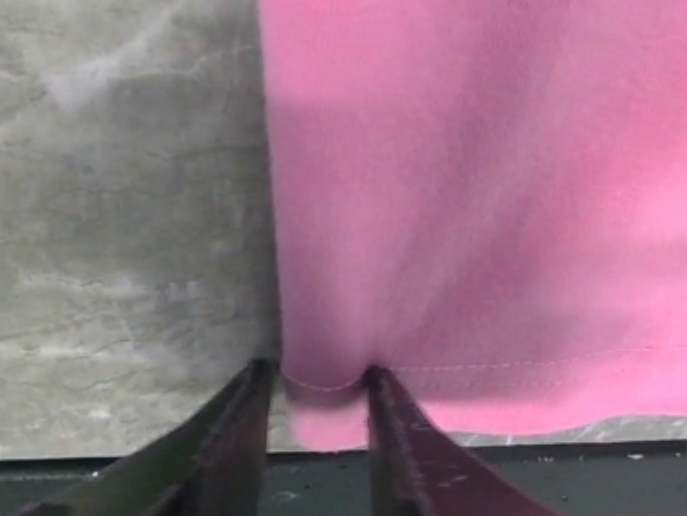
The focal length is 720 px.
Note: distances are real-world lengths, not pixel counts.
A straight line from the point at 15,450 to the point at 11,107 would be 0.085m long.
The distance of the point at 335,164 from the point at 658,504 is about 0.156m.
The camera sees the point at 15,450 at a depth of 0.154m.
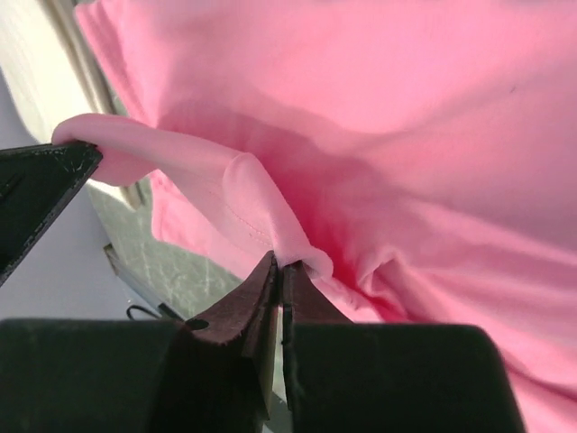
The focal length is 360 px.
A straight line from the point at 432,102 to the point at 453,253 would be 0.070m long.
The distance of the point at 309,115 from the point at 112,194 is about 0.325m.
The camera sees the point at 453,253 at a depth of 0.161m.
